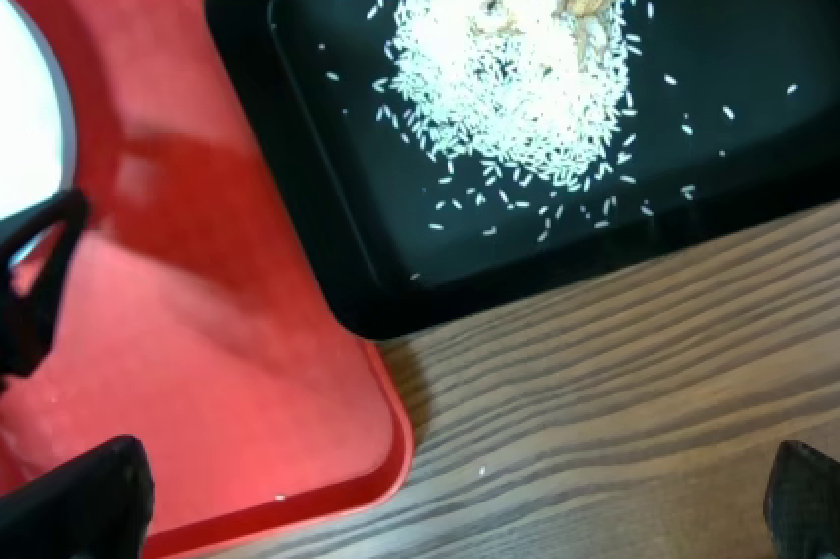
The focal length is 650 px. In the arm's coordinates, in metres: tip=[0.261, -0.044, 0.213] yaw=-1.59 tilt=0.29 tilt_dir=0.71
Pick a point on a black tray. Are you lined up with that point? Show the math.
Black tray: at (805, 6)
Where the gripper would land: (551, 213)
Gap right in the image ~ 0.101 m
Gap up in the image ~ 0.092 m
Image right, in the arm's axes = (cos(yaw), sin(yaw)) = (cos(-1.59), sin(-1.59)) = (-0.019, -1.000)
Image up, in the arm's axes = (-sin(yaw), cos(yaw)) = (1.000, -0.019)
Move = gap right * image right + gap up * image up = 0.101 * (-0.019, -1.000) + 0.092 * (1.000, -0.019) = (0.090, -0.103) m
Target = tip + move = (0.261, -0.044) + (0.090, -0.103) = (0.351, -0.147) m
Length of the move = sqrt(0.090**2 + (-0.103)**2) = 0.137 m
Lined up (within 0.02 m)? 0.137 >= 0.02, so no
